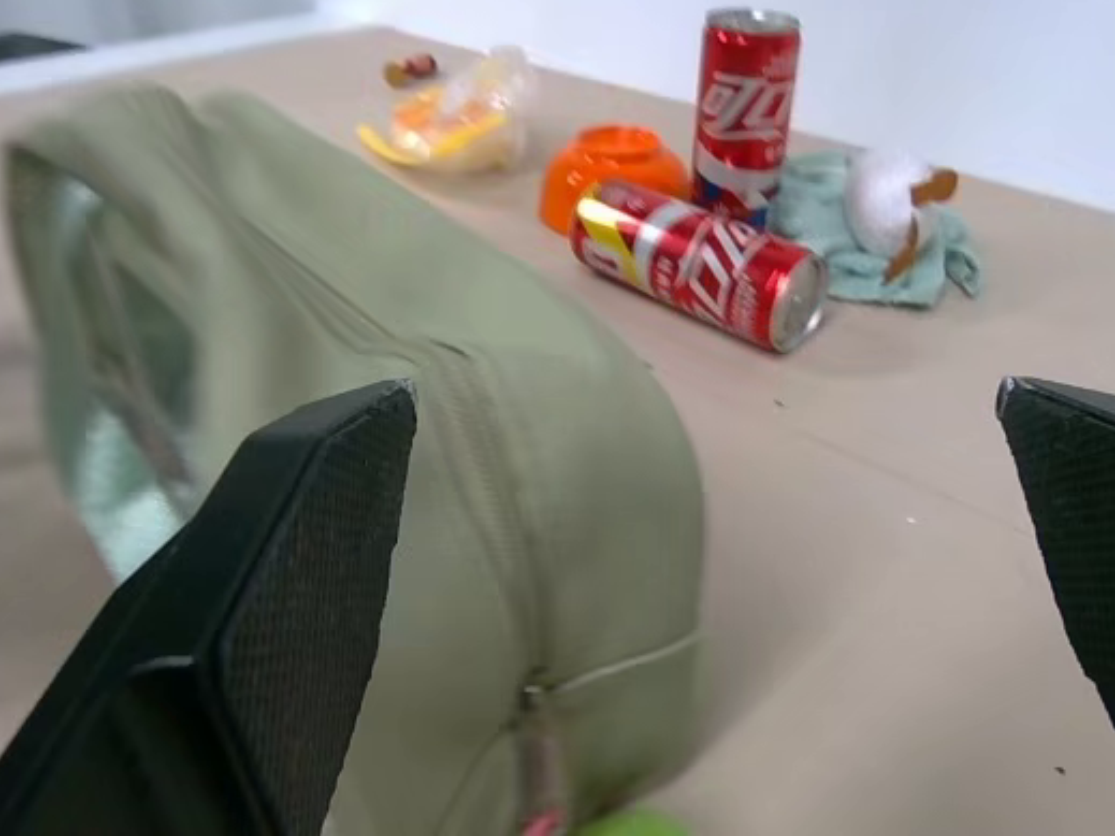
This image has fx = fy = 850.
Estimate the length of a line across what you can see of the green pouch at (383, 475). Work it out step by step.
Real size ≈ 22.0 cm
Edge pixels: (71, 112), (648, 783)
Size in the image = sqrt((648 - 71)^2 + (783 - 112)^2) = 885 px
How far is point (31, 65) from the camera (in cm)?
83.1
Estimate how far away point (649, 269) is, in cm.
45.4
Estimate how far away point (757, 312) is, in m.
0.417
